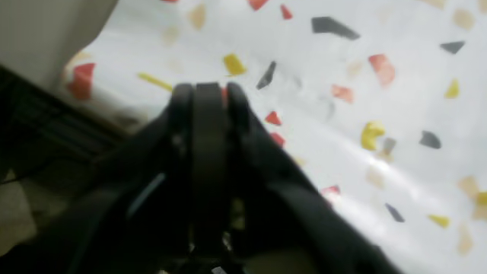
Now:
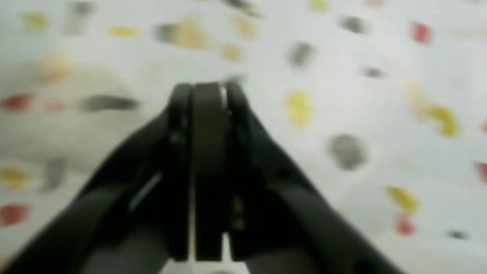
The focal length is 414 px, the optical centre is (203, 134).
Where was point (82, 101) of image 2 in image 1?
[312, 19]
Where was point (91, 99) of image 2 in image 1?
[320, 19]
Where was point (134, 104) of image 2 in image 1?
[354, 36]
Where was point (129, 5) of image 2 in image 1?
out of view
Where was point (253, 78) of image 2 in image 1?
[475, 48]
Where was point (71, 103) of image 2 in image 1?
[302, 18]
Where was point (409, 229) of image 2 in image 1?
out of view
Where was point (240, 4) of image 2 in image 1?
out of view
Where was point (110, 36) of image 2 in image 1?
out of view
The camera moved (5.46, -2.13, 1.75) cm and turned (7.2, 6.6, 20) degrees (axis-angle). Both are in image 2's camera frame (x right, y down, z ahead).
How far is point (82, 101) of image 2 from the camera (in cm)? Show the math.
Match in image 1: (312, 19)
Lens distortion: small
Without the rotation = (312, 19) rotated by (-7.2, -6.6, -20) degrees = (226, 53)
Shift in x = 226 - 82 = 144 px
Pixels from centre = 226 - 203 = 23 px
Depth = (focal length × move right - pixels from centre × move ahead) / shift = (414 × 5.46 - 23 × 1.75) / 144 = (2260.44 - 40.25) / 144 = 2220.19 / 144 = 15.4 cm
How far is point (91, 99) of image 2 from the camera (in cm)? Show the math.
Match in image 1: (320, 19)
Lens distortion: small
Without the rotation = (320, 19) rotated by (-7.2, -6.6, -20) degrees = (233, 51)
Shift in x = 233 - 91 = 142 px
Pixels from centre = 233 - 203 = 30 px
Depth = (focal length × move right - pixels from centre × move ahead) / shift = (414 × 5.46 - 30 × 1.75) / 142 = (2260.44 - 52.5) / 142 = 2207.94 / 142 = 15.5 cm
